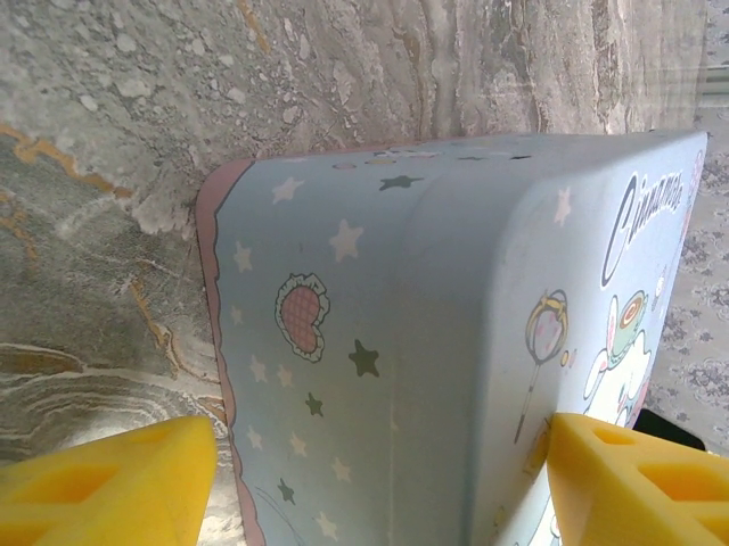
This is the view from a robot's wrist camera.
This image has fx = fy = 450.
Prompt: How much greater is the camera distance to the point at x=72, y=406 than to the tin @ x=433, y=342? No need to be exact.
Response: 3cm

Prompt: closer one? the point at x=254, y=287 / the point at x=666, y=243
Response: The point at x=254, y=287

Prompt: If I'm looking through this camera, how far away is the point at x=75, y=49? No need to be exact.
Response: 8cm

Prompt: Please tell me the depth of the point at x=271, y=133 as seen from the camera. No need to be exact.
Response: 11cm

